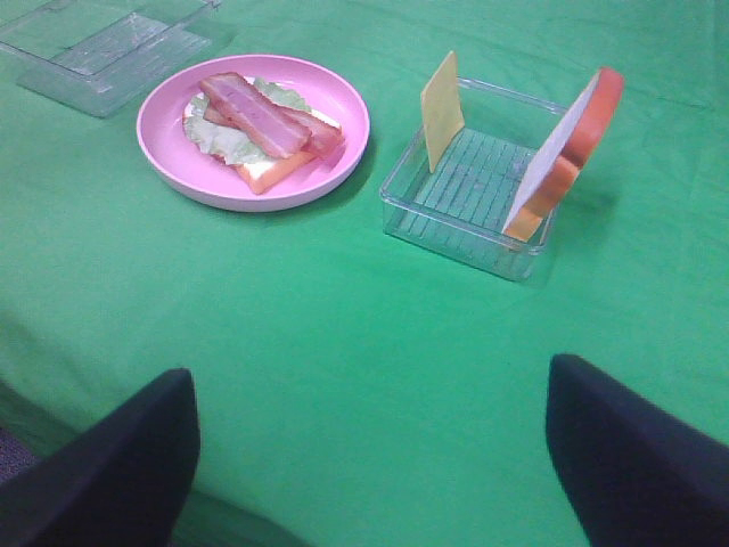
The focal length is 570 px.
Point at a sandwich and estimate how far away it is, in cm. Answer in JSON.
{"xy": [254, 124], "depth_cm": 49.6}
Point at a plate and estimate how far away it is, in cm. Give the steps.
Position in the image: (190, 171)
Edges: (137, 133), (368, 133)
Size in pixels = 368 - 137 = 231 px
Real size ≈ 20.0 cm
Distance from the camera = focal length · real size / size in pixels = 570 · 20.0 / 231 = 49.4 cm
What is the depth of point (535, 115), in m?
0.56
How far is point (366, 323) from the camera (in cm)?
41.5
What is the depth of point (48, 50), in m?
0.61
